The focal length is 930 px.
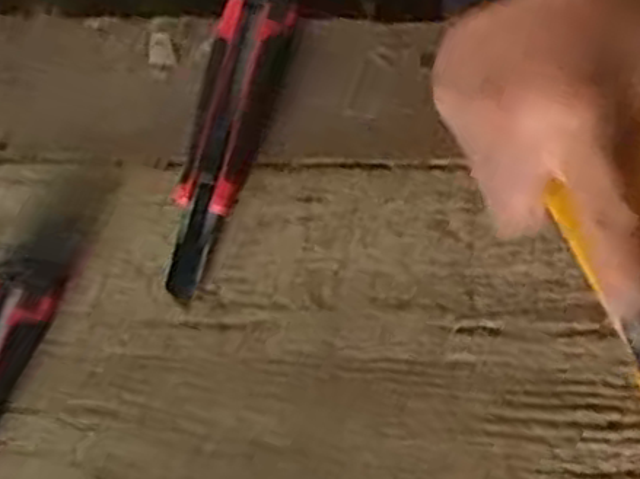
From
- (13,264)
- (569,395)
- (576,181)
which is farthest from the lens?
(13,264)

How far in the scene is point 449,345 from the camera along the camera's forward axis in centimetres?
47.9

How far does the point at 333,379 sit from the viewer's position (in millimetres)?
482

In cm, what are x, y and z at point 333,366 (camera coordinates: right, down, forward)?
(0.7, 6.6, 48.4)

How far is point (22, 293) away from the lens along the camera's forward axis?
0.499 meters

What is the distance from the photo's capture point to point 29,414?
1.626 feet

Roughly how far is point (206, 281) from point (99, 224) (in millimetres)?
67

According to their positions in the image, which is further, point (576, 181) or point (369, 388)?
point (369, 388)

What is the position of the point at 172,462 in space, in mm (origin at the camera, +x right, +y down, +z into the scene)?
(-74, 114, 484)

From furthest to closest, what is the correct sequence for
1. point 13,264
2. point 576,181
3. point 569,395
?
point 13,264
point 569,395
point 576,181

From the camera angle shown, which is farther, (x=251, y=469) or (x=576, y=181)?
(x=251, y=469)

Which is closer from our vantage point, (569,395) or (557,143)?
(557,143)

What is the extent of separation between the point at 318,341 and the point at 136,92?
17.7 centimetres

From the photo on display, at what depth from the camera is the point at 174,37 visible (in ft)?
1.790

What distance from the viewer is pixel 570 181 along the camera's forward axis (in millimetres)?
327

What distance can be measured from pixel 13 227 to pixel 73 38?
4.38 inches

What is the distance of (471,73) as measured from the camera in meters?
0.351

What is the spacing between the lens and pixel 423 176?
50.3cm

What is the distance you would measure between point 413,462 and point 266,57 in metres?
0.231

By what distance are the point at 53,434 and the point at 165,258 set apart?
10.6 cm

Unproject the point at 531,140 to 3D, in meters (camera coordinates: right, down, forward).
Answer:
(0.077, -0.036, 0.336)

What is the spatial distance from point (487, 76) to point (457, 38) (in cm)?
2.3

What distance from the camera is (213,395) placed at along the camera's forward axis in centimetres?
49.1
